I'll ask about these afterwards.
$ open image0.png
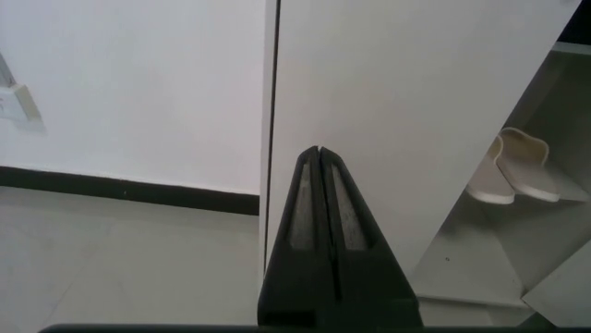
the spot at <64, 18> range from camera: 60.4 cm
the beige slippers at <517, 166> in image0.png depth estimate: 52.5 cm
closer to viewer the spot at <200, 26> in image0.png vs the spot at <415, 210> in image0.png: The spot at <415, 210> in image0.png
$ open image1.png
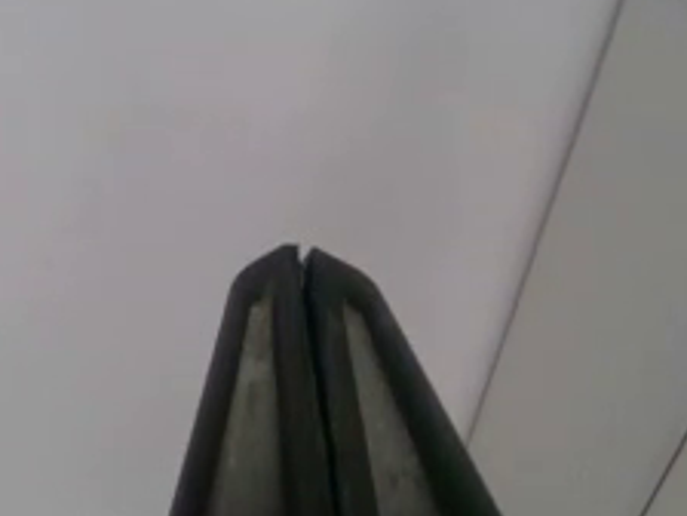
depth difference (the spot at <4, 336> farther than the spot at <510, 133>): 11.7 cm
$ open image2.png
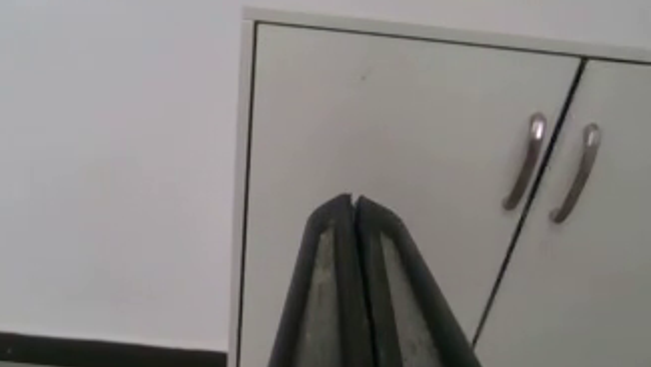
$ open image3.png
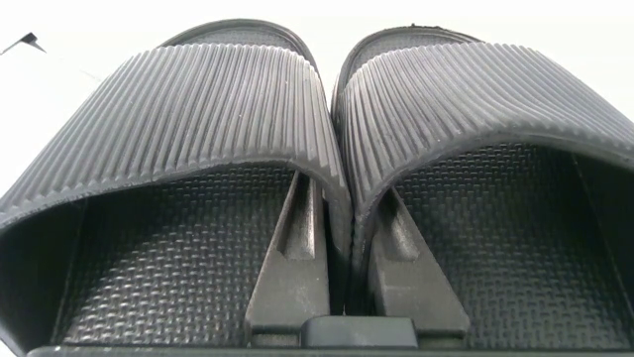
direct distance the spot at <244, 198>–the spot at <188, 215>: 2.5 cm
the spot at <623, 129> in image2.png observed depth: 59.9 cm
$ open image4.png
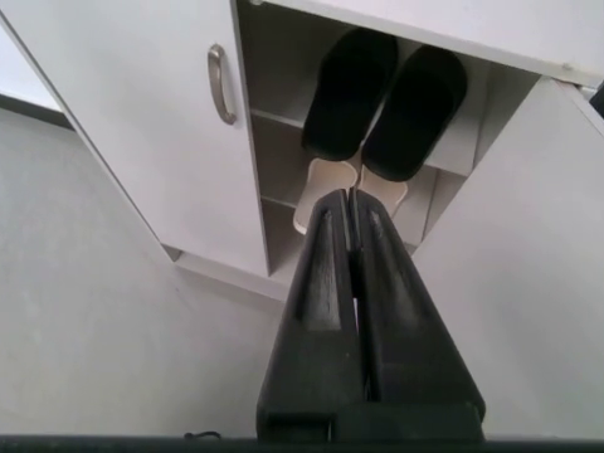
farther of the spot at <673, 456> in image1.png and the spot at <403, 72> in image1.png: The spot at <403, 72> in image1.png
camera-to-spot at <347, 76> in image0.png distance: 31.8 cm
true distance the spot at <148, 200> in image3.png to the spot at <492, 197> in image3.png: 14.1 cm
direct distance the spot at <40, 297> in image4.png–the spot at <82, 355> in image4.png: 23.4 cm
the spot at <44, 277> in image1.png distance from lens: 85.5 cm
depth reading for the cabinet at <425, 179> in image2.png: 62.1 cm
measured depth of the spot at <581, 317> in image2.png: 73.4 cm
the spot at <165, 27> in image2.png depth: 85.8 cm
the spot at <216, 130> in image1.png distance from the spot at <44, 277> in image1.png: 21.3 cm
